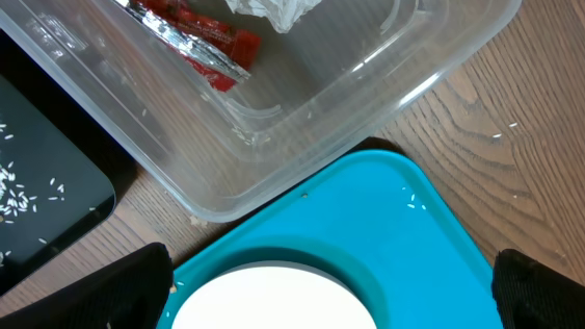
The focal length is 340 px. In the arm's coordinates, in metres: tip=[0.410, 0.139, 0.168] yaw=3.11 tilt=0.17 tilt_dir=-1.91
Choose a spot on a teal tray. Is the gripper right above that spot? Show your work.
Teal tray: at (364, 224)
Where the gripper would land: (322, 120)
Error right in the picture ≈ 0.035 m
Error up in the picture ≈ -0.090 m
Picture right, in the arm's axes = (cos(yaw), sin(yaw)) = (cos(3.11), sin(3.11)) = (-1.000, 0.032)
Picture up, in the arm's axes = (-sin(yaw), cos(yaw)) = (-0.032, -1.000)
Move = error right × picture right + error up × picture up = 0.035 × (-1.000, 0.032) + (-0.090) × (-0.032, -1.000) = (-0.032, 0.091) m
Target = tip + move = (0.410, 0.139) + (-0.032, 0.091) = (0.378, 0.230) m
Length of the move = √((-0.032)² + 0.091²) = 0.096 m
Lined up (within 0.02 m)? 0.096 ≥ 0.02, so no
